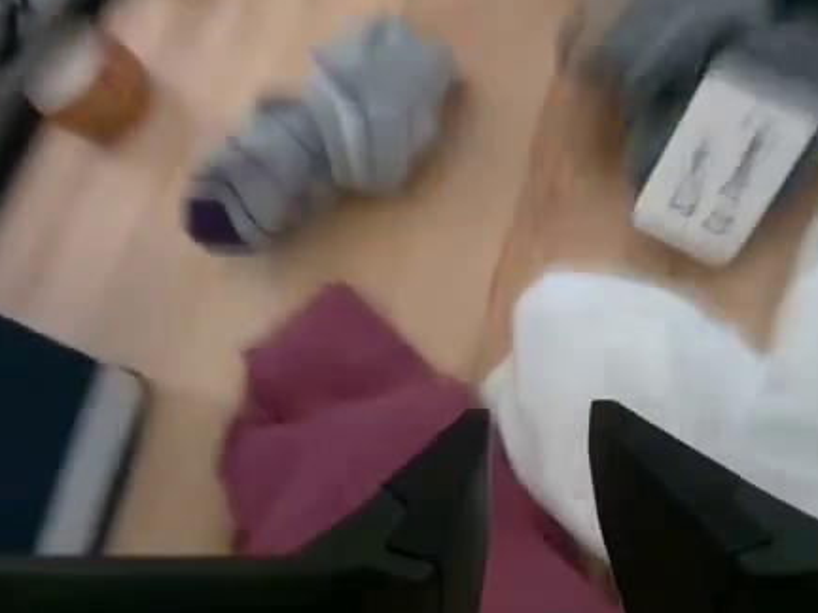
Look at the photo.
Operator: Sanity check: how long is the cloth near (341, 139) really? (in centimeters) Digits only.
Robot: 12.9
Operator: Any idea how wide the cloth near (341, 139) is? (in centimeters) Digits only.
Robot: 5.3
